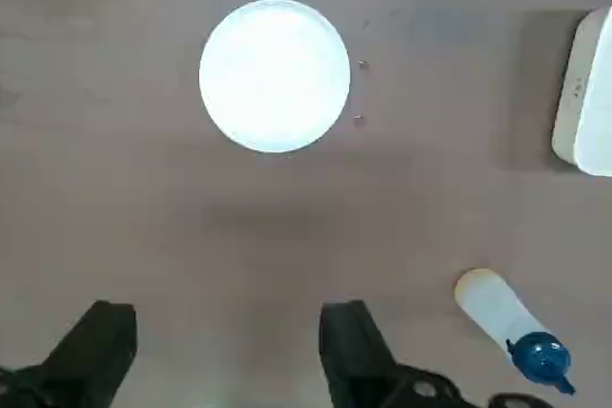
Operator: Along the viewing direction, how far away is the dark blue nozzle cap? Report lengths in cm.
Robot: 46.0
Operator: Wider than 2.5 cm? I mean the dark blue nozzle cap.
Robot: yep
